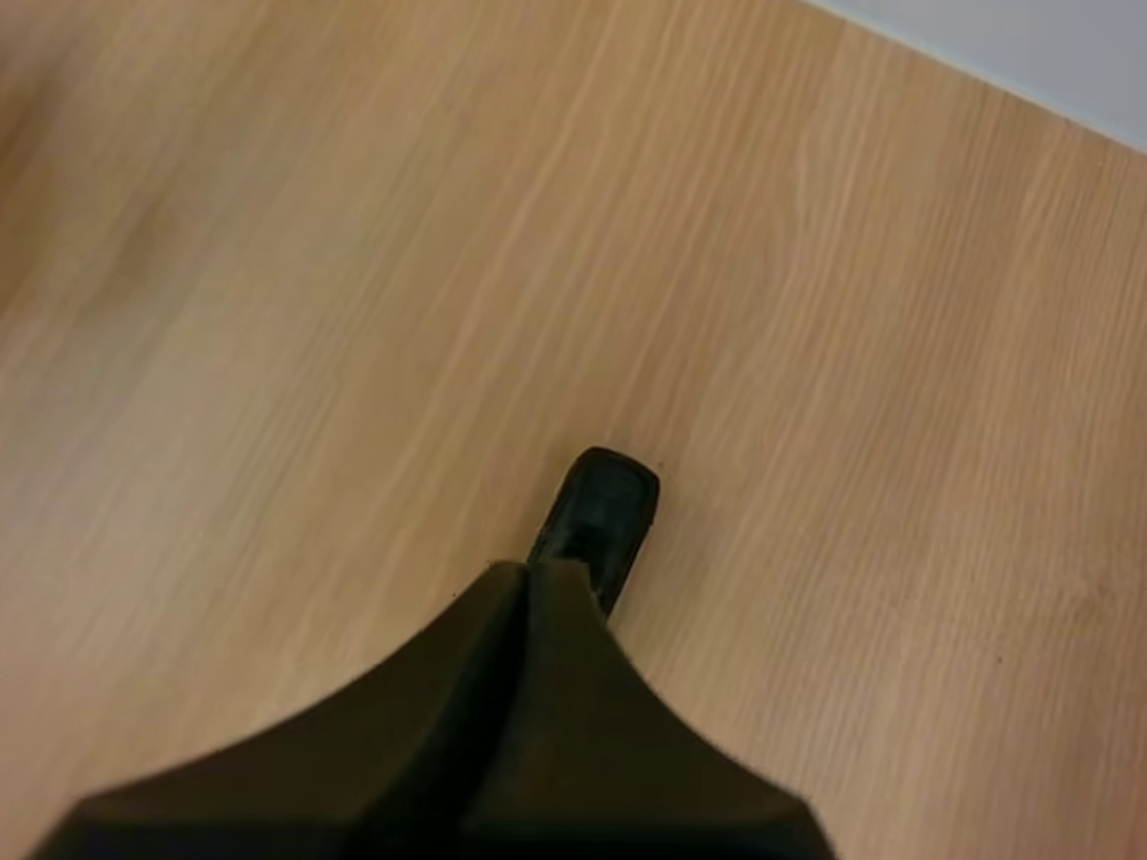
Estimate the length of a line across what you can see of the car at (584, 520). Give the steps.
Real span: about 3.4 cm
Edges: (553, 506), (639, 546)
Span in the image = sqrt((639 - 553)^2 + (546 - 506)^2) = 95 px
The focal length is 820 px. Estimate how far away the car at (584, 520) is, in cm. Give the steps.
Depth = focal length * real span / span in the image = 820 * 3.4 / 95 = 29.3 cm
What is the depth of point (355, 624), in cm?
27.8
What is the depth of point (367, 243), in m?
0.329
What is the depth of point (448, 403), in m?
0.313
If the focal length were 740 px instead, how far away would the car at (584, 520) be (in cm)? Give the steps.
Depth = focal length * real span / span in the image = 740 * 3.4 / 95 = 26.5 cm
